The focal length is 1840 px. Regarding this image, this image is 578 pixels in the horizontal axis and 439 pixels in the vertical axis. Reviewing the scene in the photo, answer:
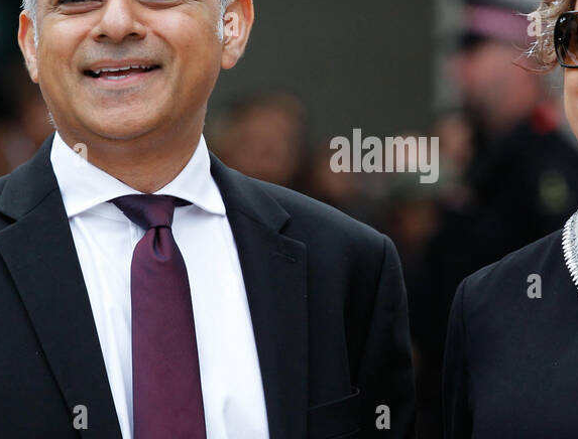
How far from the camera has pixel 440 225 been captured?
5.53 m

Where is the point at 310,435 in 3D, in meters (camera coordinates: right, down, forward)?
(0.03, 0.33, 2.83)

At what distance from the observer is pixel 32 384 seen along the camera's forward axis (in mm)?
2744

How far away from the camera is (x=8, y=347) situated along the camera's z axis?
9.08ft

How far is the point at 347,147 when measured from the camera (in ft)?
27.0

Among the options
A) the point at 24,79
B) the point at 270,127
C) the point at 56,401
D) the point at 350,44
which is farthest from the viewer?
the point at 350,44

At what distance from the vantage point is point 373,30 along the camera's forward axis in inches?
357

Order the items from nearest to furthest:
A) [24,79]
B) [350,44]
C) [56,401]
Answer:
[56,401] < [24,79] < [350,44]

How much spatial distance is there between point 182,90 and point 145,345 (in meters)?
0.40

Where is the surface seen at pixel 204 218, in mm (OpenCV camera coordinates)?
(-135, -1, 2939)

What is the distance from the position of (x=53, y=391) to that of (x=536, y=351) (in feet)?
2.46

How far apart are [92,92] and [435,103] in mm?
5884

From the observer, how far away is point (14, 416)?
273 centimetres

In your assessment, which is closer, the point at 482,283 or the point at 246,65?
the point at 482,283

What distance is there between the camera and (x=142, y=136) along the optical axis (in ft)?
9.29

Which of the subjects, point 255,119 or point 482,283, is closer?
point 482,283

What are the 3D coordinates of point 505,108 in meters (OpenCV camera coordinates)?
(0.67, -0.34, 5.64)

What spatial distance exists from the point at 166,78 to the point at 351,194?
421cm

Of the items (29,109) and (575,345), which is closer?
(575,345)

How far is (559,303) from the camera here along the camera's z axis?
9.57 feet

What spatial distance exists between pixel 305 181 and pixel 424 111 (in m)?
2.74

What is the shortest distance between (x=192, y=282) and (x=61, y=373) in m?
0.26

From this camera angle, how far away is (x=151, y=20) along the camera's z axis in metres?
2.82
